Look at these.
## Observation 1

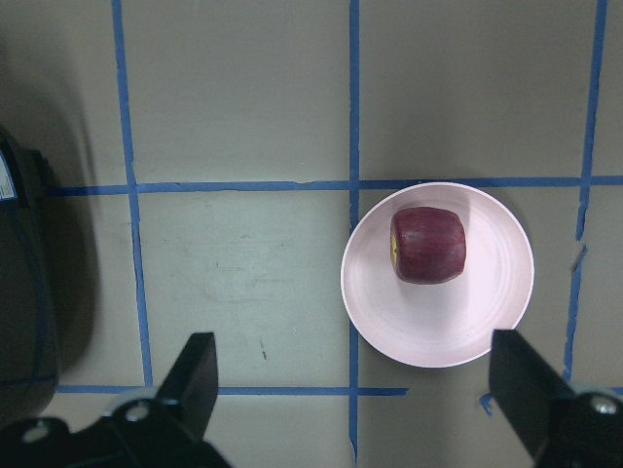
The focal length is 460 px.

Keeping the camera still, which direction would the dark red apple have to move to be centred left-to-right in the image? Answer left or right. left
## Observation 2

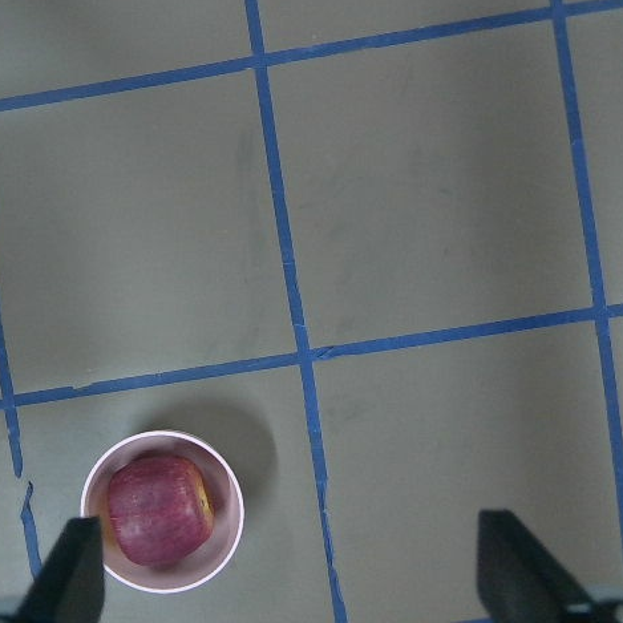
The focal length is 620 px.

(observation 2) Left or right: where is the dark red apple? left
